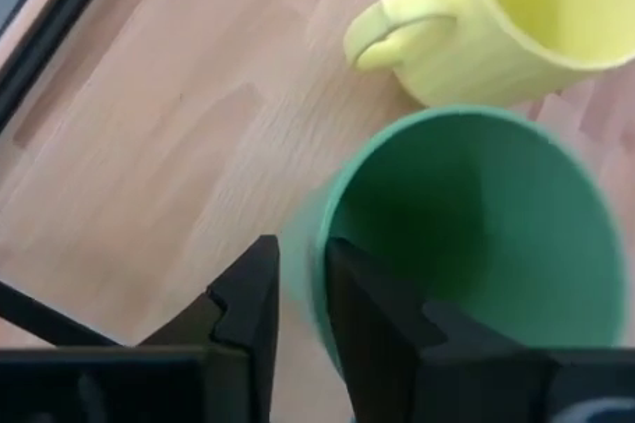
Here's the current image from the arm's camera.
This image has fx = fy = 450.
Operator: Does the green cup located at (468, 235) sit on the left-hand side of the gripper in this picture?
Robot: No.
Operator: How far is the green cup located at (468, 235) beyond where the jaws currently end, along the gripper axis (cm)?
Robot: 4.7 centimetres.
